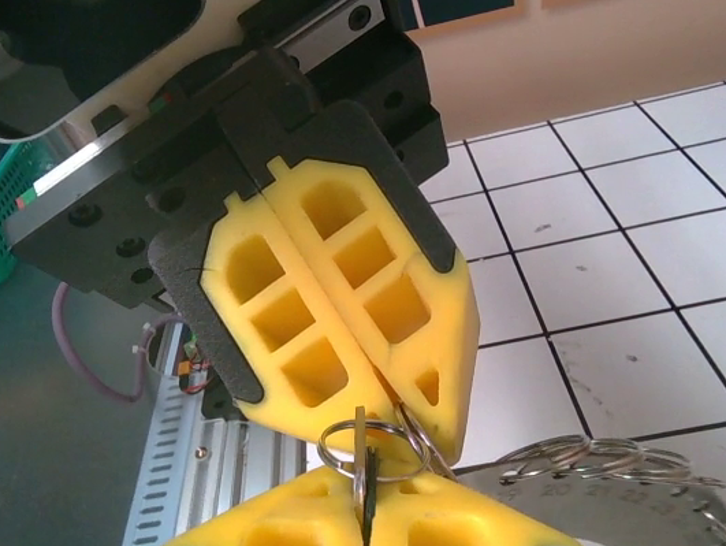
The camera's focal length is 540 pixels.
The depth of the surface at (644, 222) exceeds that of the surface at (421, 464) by 40.1 cm.
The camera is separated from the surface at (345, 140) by 11.0 cm.
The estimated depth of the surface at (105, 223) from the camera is 11.9 cm.
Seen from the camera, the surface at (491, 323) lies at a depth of 44.8 cm.
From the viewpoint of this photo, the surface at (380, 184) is 10.8 cm away.
